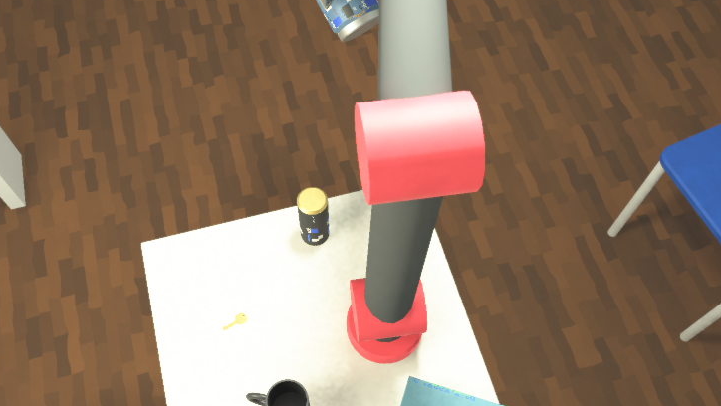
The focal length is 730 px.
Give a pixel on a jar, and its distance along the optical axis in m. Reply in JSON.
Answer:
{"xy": [346, 5], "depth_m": 1.165}

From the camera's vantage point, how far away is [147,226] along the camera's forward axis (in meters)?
2.33

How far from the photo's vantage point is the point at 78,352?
212.7 cm

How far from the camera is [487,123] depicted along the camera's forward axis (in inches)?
99.96

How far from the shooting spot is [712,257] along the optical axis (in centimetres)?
231.5

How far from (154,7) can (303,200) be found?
1.83m

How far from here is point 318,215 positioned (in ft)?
4.04

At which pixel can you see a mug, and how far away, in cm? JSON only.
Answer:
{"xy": [285, 404], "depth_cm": 119.7}

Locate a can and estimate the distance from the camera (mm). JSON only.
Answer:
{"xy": [313, 216], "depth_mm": 1230}

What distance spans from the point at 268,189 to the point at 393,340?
1.26 m

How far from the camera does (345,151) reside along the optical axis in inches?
97.44

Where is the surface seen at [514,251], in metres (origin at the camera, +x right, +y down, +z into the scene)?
(0.485, 0.153, 2.312)

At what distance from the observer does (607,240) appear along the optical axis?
233.6 centimetres

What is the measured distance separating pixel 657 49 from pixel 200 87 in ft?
5.46

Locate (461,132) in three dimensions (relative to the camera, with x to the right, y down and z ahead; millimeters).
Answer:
(93, -65, 679)

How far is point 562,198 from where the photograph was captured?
7.890 feet

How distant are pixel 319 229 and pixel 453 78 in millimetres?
1494
